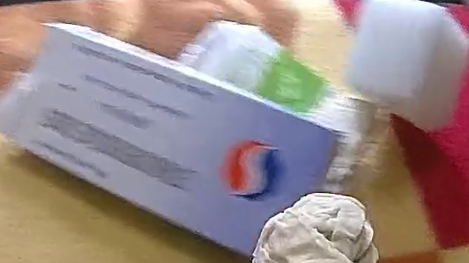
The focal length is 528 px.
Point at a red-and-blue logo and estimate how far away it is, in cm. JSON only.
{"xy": [253, 169], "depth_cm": 15.0}
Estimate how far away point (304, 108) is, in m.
0.184
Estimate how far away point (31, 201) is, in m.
0.165
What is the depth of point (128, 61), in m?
0.159
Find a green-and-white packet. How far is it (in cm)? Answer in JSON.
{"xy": [280, 77], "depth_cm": 19.0}
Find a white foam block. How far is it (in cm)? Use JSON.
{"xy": [412, 68], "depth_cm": 16.6}
